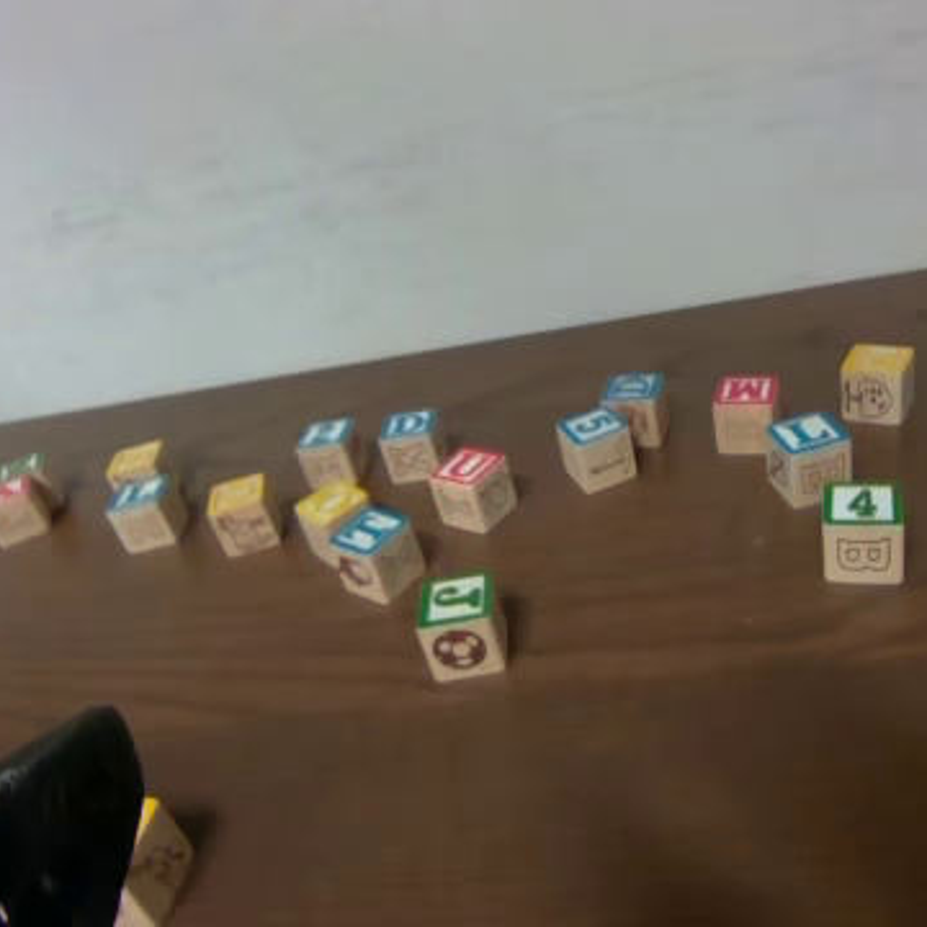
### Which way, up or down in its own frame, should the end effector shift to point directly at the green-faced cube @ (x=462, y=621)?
down

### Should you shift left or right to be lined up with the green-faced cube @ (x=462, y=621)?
left

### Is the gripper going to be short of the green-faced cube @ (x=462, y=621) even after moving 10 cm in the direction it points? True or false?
true

